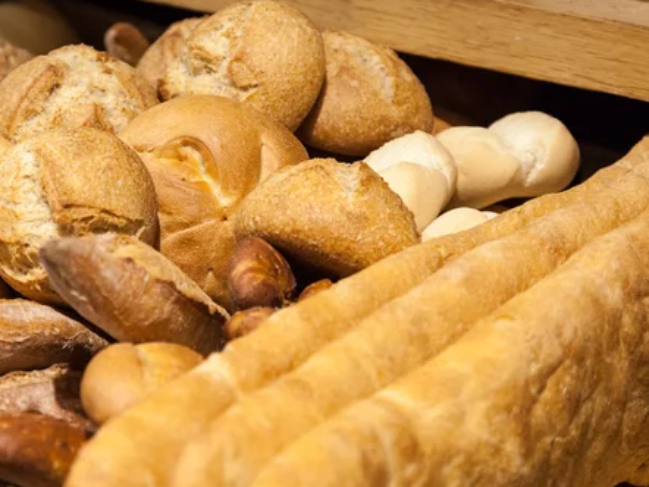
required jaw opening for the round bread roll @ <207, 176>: 4.2 inches.
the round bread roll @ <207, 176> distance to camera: 37.1 inches.
